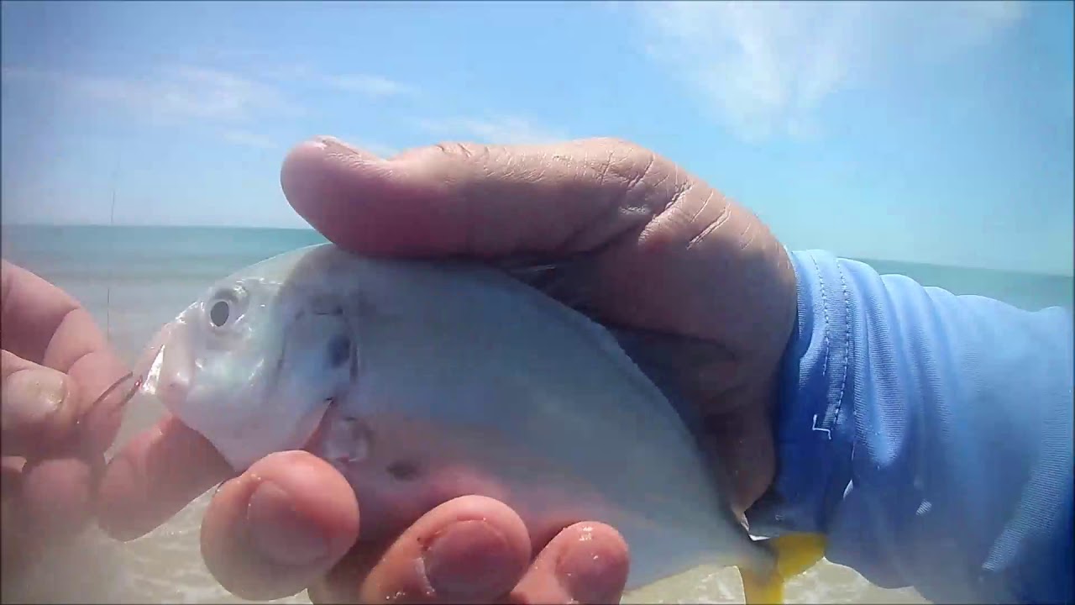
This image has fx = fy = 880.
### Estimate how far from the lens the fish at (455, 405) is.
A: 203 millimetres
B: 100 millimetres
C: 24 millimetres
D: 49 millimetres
A

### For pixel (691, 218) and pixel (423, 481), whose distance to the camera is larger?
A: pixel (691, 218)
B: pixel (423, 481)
A

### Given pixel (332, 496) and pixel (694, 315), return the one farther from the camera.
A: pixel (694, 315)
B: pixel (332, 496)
A

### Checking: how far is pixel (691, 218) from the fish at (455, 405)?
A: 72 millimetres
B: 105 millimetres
B

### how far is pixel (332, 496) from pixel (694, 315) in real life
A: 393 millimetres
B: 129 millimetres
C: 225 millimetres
B

